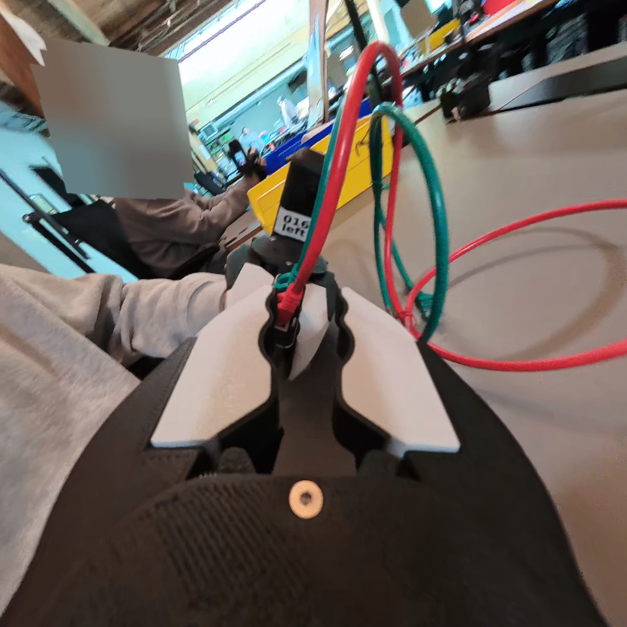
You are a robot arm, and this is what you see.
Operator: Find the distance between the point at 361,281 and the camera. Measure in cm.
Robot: about 32.3 cm
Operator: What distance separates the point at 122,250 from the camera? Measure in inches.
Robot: about 43.4 in
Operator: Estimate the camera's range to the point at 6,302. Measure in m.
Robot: about 0.267 m
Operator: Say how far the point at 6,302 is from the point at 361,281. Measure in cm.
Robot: about 36.0 cm
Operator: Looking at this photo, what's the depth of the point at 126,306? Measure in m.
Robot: about 0.383 m
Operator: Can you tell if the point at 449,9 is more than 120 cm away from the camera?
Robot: yes
